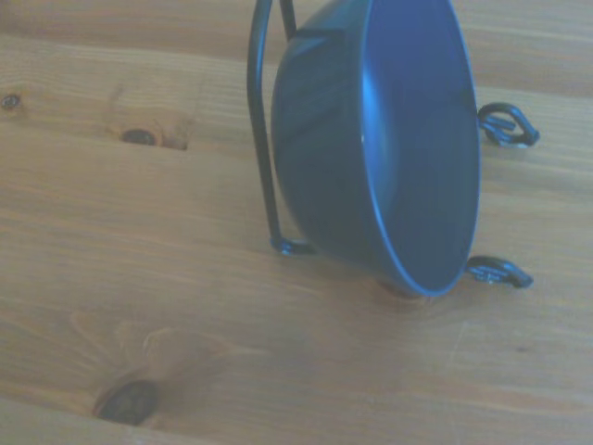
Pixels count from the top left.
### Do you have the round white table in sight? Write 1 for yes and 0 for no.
0

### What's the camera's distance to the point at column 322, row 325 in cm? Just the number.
27.4

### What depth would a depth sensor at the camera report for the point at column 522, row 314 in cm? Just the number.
27.0

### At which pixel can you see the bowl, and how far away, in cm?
column 389, row 158, 29.1 cm

